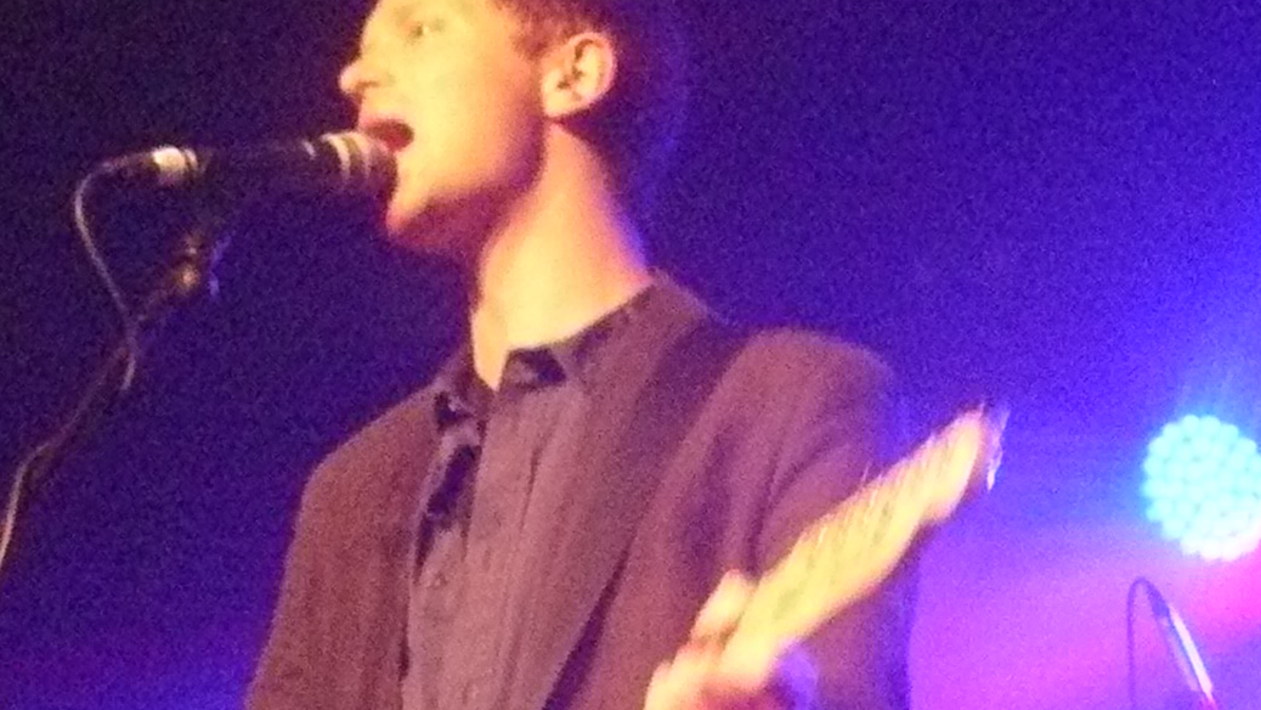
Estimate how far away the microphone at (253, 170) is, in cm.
289.5
